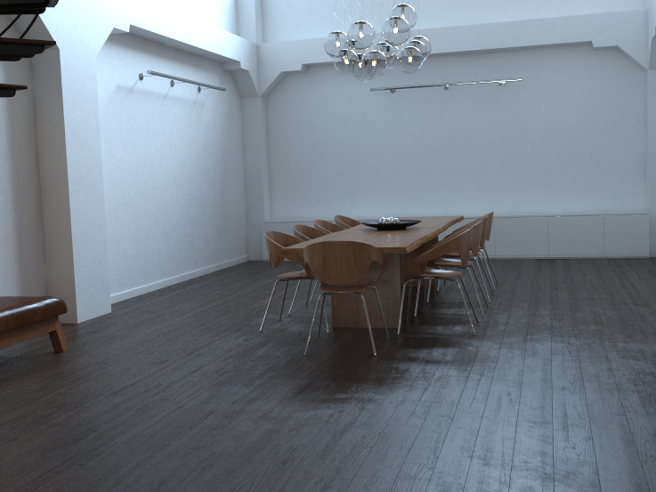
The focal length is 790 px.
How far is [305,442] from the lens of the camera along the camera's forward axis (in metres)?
3.87

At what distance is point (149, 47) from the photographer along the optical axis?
9.46 meters

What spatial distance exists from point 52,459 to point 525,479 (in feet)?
7.19

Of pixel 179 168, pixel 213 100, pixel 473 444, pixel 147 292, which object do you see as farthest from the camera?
pixel 213 100

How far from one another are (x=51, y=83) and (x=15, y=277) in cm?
181

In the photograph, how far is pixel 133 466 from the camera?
11.9ft

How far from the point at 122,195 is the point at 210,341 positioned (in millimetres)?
3086

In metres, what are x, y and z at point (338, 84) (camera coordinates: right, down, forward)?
(0.16, -2.49, 12.13)

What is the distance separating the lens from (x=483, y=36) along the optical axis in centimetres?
1120

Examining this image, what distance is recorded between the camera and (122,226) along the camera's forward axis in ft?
28.9

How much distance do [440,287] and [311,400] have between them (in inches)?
175

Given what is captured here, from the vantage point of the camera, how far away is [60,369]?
5589mm

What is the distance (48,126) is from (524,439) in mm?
5374

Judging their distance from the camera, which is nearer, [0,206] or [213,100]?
[0,206]

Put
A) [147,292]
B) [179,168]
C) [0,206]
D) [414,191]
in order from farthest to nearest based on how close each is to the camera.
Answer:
[414,191] > [179,168] > [147,292] > [0,206]

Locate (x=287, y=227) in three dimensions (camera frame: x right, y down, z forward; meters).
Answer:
(-0.63, -0.29, 12.09)

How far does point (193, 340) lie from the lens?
21.1 feet

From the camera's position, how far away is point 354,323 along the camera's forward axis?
22.0 ft

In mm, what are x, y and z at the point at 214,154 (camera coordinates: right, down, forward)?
(-1617, -1311, 11270)

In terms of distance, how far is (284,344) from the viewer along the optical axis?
241 inches

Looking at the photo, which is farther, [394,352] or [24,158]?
[24,158]

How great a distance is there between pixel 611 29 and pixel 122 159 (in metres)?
6.75

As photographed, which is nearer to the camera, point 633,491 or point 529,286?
point 633,491
